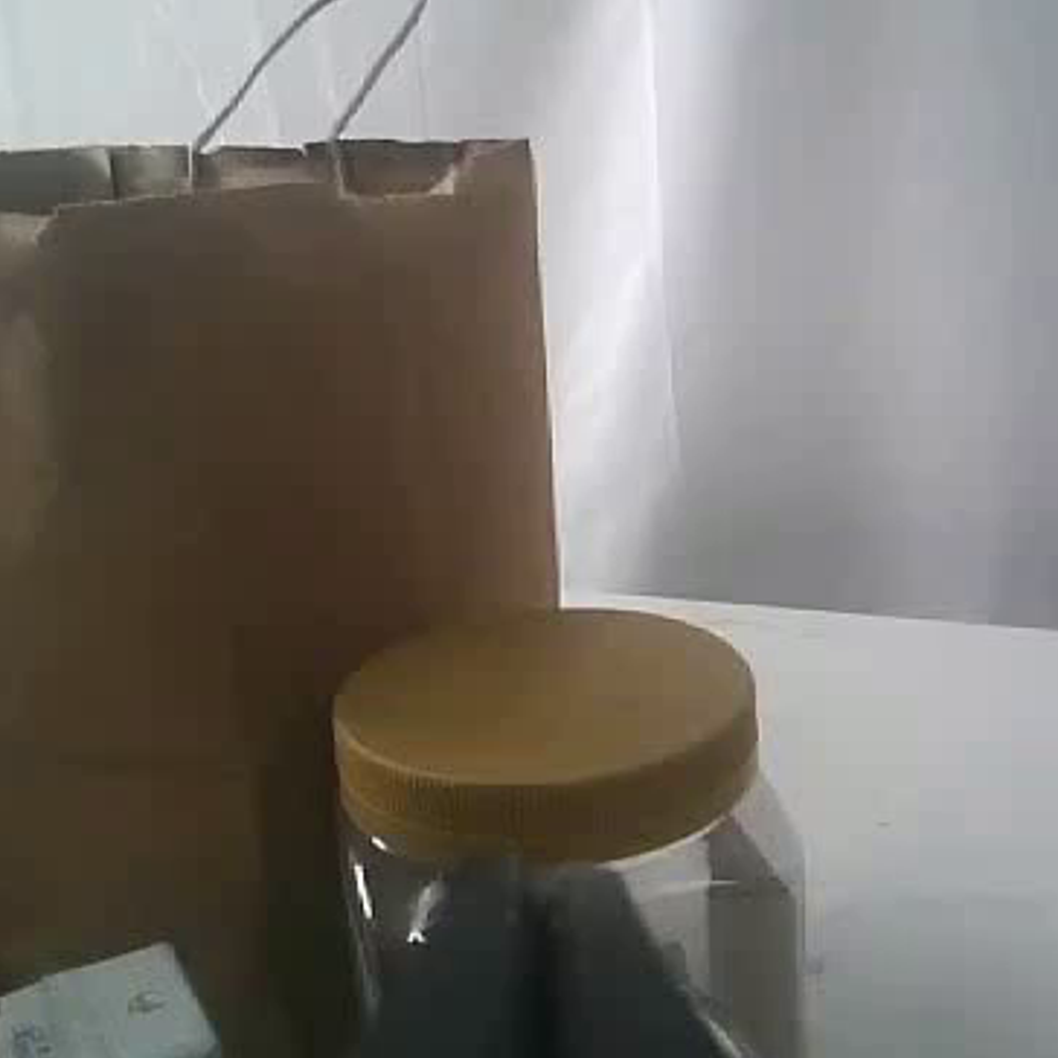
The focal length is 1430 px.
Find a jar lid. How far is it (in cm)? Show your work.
Location: (550, 733)
Endpoints: (335, 735), (757, 735)
Apparent span = 757 - 335 = 422 px
True span ≈ 9.0 cm
Depth = focal length × true span / apparent span = 1430 × 9.0 / 422 = 30.5 cm
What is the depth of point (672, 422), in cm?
84.0
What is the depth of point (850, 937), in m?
0.48
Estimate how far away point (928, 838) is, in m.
0.54
